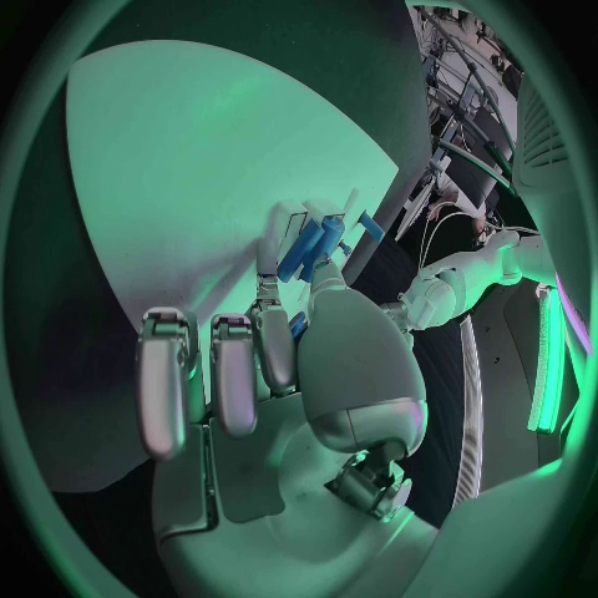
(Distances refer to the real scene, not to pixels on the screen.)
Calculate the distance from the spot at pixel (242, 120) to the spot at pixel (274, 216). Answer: My estimate is 6.4 cm.
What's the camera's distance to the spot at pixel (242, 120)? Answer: Depth: 6.1 cm.
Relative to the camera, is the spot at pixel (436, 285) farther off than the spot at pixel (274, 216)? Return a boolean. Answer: true
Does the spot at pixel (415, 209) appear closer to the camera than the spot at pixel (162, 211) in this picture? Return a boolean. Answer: false
